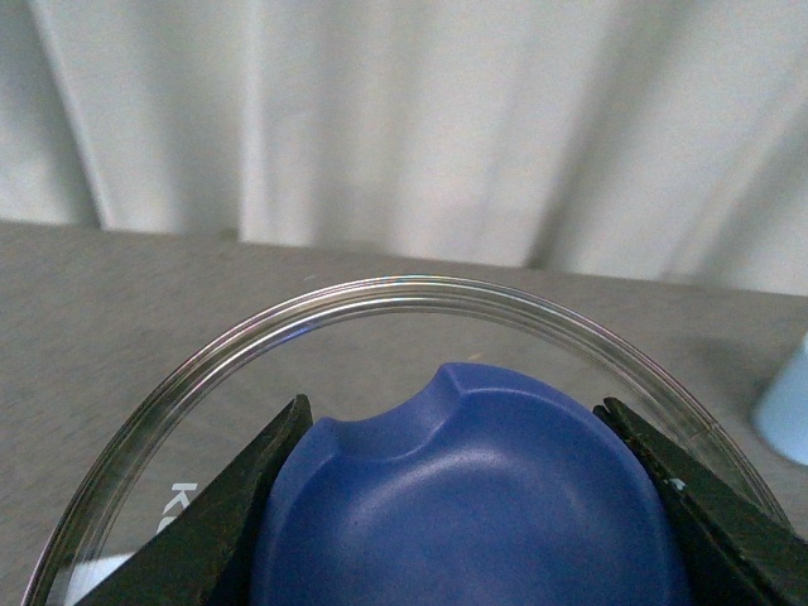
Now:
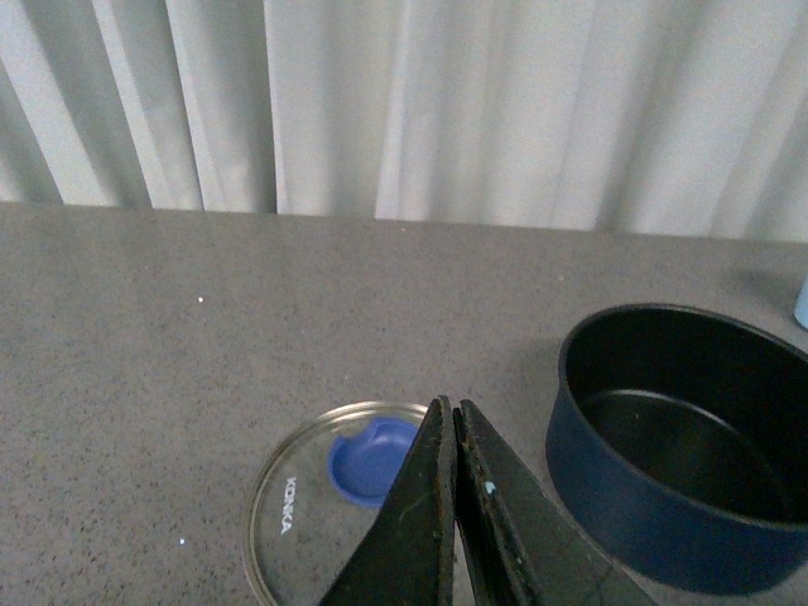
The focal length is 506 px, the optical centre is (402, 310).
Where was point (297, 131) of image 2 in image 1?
[109, 123]
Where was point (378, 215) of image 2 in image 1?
[243, 234]
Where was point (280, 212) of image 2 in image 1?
[106, 225]
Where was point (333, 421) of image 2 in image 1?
out of view
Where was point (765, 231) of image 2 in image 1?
[722, 273]
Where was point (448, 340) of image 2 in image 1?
hidden
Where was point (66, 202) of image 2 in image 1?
out of view
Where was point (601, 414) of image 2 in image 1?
out of view
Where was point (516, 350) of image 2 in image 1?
hidden
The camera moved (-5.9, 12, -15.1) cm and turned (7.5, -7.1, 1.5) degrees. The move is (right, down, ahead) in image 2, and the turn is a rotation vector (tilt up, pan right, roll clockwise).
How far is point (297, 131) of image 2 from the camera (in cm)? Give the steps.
In image 1: (109, 123)
Lens distortion: small
Corrected for the turn = (109, 123) rotated by (-7.5, 7.1, -1.5) degrees = (193, 210)
Disparity in x = 193 - 297 = -104 px
Pixels from centre = 193 - 402 = -209 px
Depth = (focal length * move right - pixels from centre * move ahead) / disparity = (506 * (-5.9) - (-209) * (-15.1)) / (-104) = (-2985.4 - 3155.9) / (-104) = -6141.3 / (-104) = 59.1 cm
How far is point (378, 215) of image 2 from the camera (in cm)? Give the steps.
In image 1: (243, 234)
Lens distortion: small
Corrected for the turn = (243, 234) rotated by (-7.5, 7.1, -1.5) degrees = (310, 305)
Disparity in y = 305 - 215 = 90 px
Pixels from centre = 305 - 310 = -5 px
Depth = (focal length * move down - pixels from centre * move ahead) / disparity = (506 * 12 - (-5) * (-15.1)) / 90 = (6072 - 75.5) / 90 = 5996.5 / 90 = 66.6 cm
